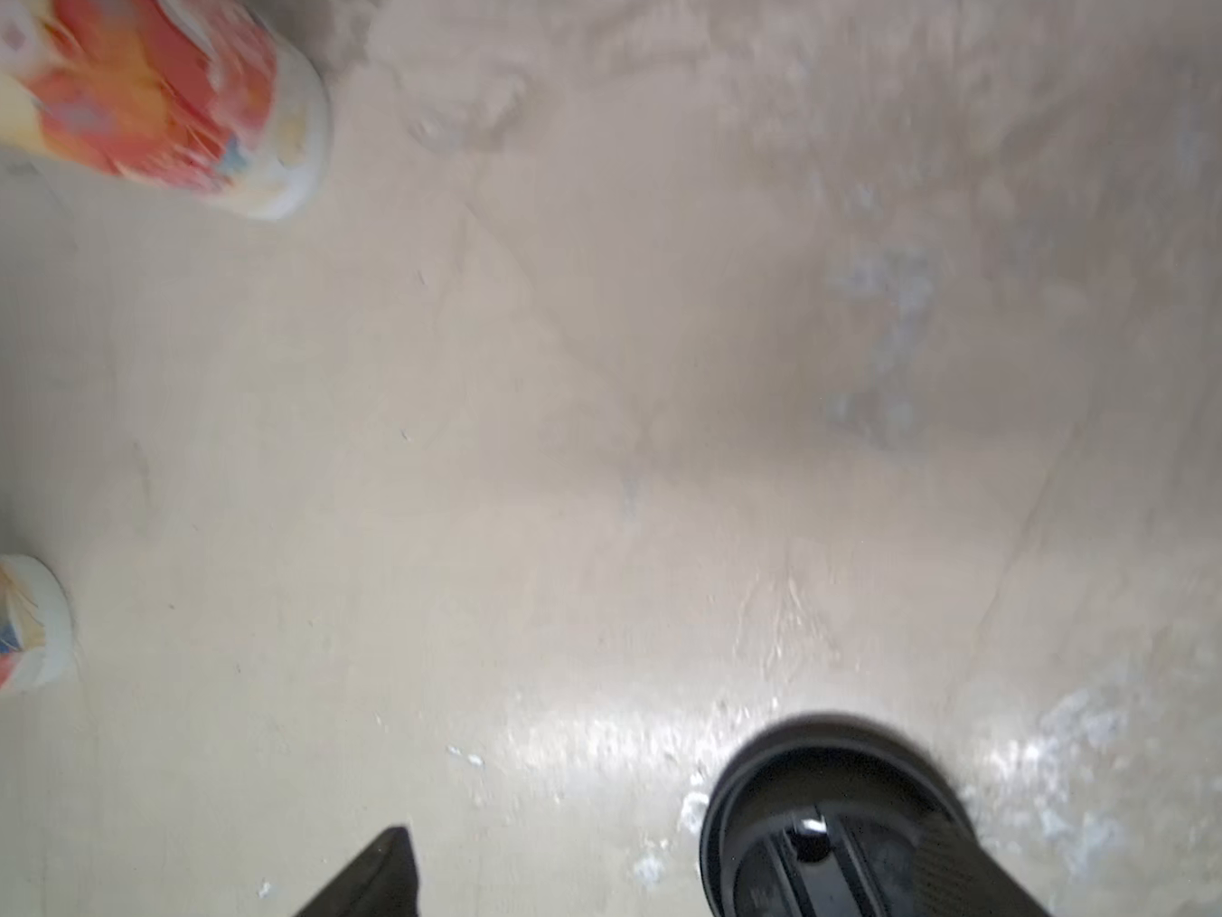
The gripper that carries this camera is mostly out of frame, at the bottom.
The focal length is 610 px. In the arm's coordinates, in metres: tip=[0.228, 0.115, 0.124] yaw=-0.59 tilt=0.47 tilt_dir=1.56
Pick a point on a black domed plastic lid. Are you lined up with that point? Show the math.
Black domed plastic lid: at (822, 798)
Spot straight below the gripper: (767, 657)
Offset right in the picture ≈ 0.021 m
Offset up in the picture ≈ -0.034 m
Picture right, in the arm's axes = (cos(yaw), sin(yaw)) = (cos(-0.59), sin(-0.59)) = (0.831, -0.556)
Picture up, in the arm's axes = (-sin(yaw), cos(yaw)) = (0.556, 0.831)
Move = offset right · picture right + offset up · picture up = 0.021 · (0.831, -0.556) + (-0.034) · (0.556, 0.831) = (-0.001, -0.040) m
Goal = tip + move = (0.228, 0.115) + (-0.001, -0.040) = (0.227, 0.075) m
Distance to move = √((-0.001)² + (-0.040)²) = 0.040 m
Lined up (within 0.02 m)? 0.040 ≥ 0.02, so no
